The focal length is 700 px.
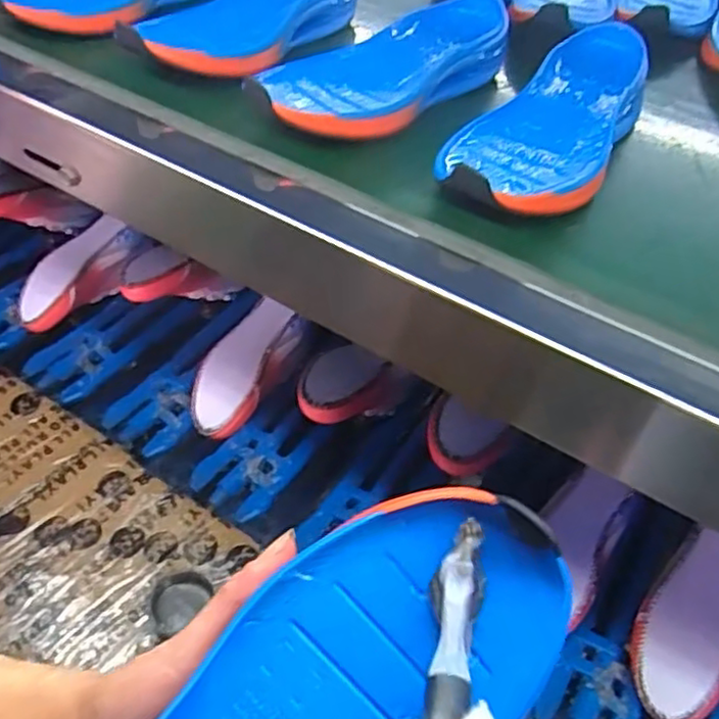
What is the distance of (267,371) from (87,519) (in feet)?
0.839

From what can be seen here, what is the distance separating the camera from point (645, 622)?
667 mm

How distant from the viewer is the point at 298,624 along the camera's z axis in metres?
0.271

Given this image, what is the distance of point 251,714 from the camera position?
0.859 feet

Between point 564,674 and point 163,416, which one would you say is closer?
point 564,674

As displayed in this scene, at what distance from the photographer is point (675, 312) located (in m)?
0.419

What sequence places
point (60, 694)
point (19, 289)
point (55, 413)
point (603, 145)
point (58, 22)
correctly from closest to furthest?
point (60, 694), point (603, 145), point (58, 22), point (55, 413), point (19, 289)

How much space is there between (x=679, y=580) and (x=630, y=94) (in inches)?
18.02

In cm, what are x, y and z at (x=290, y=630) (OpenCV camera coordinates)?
(-2.7, 10.5, 27.0)

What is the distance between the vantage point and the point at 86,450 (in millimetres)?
752

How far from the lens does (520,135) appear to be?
483mm

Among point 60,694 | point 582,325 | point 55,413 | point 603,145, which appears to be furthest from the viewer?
point 55,413

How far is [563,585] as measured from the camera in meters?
0.246

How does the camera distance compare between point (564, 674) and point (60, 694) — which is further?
point (564, 674)

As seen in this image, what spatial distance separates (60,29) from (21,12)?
1.20 inches

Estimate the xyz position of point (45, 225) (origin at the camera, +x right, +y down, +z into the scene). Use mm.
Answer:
(-441, -188, 980)

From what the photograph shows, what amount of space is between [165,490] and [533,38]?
555 mm

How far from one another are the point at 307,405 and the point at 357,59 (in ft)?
1.111

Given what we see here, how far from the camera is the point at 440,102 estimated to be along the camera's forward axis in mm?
543

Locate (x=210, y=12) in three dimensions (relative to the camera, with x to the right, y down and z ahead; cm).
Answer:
(-12.5, -29.1, 58.5)

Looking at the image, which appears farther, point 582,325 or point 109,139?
point 109,139

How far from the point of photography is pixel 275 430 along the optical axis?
82.0 cm

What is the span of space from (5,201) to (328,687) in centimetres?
87.5
